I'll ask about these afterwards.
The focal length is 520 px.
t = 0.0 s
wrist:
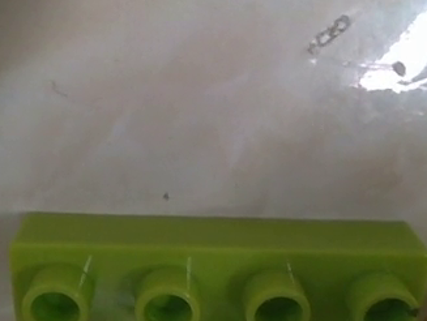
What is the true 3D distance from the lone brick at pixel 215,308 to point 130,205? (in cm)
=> 2.1 centimeters
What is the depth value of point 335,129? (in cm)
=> 7.9 centimeters
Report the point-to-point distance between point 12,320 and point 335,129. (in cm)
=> 6.5 centimeters
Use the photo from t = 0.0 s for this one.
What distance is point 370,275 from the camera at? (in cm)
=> 7.8 centimeters
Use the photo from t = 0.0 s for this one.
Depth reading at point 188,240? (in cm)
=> 7.7 centimeters
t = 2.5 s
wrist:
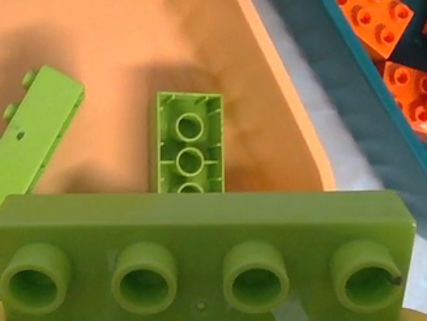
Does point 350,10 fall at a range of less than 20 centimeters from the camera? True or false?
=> false
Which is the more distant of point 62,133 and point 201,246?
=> point 62,133
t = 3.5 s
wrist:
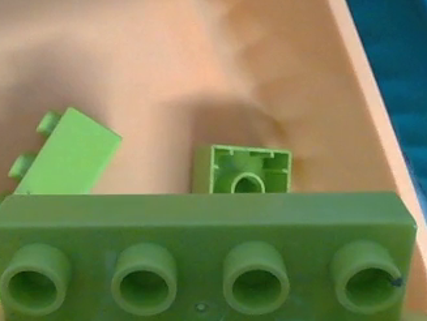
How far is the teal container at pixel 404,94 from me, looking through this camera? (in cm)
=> 20.0 centimeters
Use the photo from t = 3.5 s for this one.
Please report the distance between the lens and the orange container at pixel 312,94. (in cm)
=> 17.4 centimeters
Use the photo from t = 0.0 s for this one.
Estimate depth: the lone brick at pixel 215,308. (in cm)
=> 7.9 centimeters
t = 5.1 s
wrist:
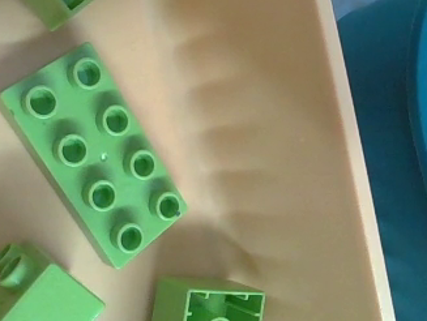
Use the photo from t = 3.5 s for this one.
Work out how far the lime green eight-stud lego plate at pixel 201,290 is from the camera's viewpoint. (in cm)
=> 7.9 centimeters
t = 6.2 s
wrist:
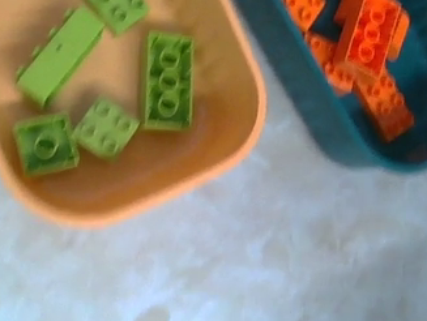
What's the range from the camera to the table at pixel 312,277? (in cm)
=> 38.4 centimeters
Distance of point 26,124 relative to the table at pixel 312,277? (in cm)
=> 22.9 centimeters
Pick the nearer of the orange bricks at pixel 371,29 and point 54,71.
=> point 54,71
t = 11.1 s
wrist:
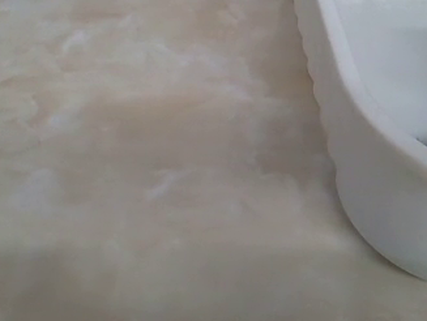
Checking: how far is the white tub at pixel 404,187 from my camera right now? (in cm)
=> 13.5 centimeters
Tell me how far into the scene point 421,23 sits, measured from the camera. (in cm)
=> 25.9 centimeters
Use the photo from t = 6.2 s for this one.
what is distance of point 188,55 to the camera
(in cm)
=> 35.0 centimeters
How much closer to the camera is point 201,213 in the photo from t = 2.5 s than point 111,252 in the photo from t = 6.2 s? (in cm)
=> 25.7 centimeters
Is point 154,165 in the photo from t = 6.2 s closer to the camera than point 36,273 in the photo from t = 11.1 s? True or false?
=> false
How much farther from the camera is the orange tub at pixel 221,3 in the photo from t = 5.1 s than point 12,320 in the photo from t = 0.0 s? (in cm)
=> 6.4 centimeters
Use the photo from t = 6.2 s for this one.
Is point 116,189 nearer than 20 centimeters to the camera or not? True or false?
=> false
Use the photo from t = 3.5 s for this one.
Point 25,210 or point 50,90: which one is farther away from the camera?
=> point 50,90
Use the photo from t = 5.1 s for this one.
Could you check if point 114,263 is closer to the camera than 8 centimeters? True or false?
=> false
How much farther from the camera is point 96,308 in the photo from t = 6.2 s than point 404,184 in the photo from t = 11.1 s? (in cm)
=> 19.2 centimeters
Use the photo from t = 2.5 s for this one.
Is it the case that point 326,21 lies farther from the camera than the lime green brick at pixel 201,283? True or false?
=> true
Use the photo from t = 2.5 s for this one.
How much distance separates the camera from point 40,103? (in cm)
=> 20.8 centimeters
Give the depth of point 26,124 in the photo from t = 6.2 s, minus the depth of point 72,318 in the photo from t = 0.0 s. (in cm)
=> 22.7 centimeters
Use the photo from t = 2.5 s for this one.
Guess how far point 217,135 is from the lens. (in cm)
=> 24.2 centimeters
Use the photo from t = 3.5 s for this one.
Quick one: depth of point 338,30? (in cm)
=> 14.9 centimeters
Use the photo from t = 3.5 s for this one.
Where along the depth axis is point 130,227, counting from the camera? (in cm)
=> 7.5 centimeters
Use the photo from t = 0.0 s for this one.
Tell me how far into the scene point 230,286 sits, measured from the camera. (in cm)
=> 7.8 centimeters
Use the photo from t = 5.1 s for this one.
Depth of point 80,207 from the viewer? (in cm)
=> 14.9 centimeters
